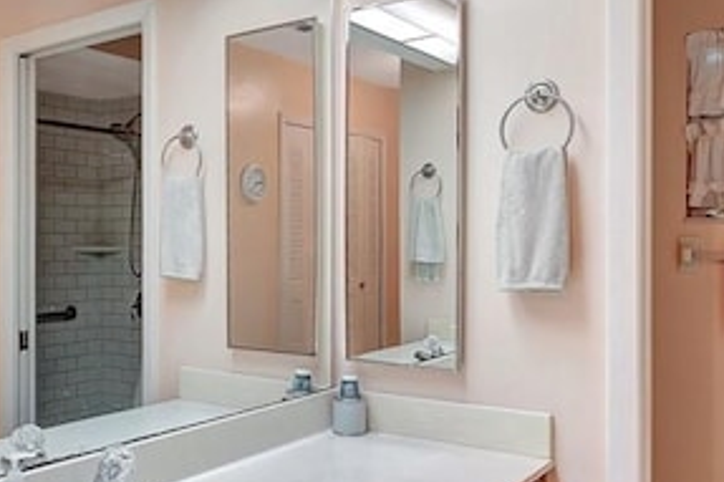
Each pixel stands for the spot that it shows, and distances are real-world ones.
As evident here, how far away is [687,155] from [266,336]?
1.76 m

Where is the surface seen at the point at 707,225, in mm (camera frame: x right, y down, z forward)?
(1151, -41, 2960)

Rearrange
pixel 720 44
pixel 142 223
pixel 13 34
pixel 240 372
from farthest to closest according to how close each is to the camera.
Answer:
pixel 720 44
pixel 240 372
pixel 142 223
pixel 13 34

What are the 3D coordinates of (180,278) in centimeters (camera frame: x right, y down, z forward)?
(-41, 9, 172)

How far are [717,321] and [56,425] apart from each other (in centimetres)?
236

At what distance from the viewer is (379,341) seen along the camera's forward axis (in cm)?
215

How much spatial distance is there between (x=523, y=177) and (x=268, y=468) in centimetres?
88

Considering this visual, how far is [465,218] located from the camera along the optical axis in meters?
2.03

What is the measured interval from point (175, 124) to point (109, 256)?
36 cm

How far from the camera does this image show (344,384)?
2.08 m

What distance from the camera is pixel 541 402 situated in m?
1.92

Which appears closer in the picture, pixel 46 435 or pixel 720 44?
pixel 46 435

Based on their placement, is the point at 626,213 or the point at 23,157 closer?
the point at 23,157

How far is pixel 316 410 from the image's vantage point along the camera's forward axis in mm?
2067

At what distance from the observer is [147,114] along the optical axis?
1.63 meters

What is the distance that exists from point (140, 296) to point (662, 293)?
208 centimetres

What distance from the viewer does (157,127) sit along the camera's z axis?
5.43 feet

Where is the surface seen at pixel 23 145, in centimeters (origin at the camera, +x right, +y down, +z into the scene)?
(-60, -17, 131)

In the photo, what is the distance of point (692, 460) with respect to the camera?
2.96m

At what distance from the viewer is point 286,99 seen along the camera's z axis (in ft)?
6.94

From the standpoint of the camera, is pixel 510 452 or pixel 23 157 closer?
pixel 23 157

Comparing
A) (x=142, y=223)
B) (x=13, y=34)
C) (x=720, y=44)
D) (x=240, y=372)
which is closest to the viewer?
(x=13, y=34)

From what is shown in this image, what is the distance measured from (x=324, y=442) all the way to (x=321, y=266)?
1.61 ft
